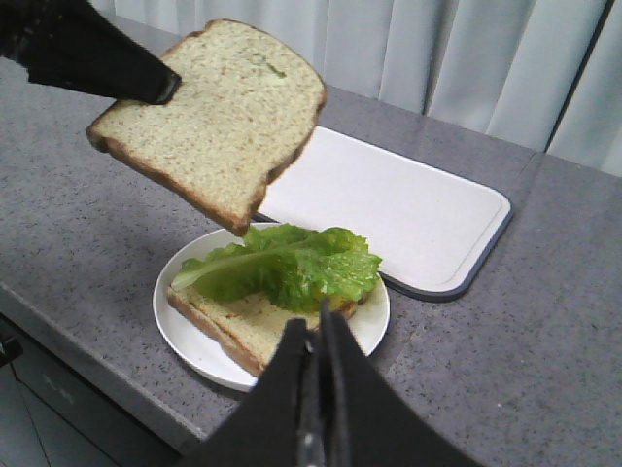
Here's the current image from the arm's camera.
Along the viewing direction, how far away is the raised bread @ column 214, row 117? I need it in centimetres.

30.4 centimetres

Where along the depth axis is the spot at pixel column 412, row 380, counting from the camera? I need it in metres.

0.348 metres

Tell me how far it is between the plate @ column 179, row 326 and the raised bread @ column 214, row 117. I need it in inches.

6.2 inches

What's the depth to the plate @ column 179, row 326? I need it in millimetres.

358 millimetres

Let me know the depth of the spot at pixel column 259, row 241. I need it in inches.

15.9 inches

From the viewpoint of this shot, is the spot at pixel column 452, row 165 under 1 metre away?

yes

